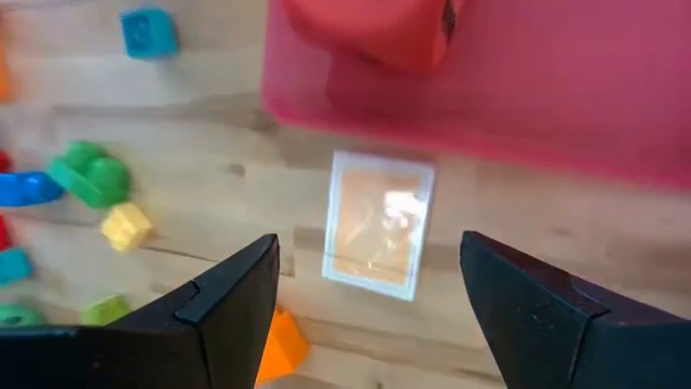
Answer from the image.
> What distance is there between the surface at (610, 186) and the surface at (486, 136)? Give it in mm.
74
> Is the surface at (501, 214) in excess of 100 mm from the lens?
yes
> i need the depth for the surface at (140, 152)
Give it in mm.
315
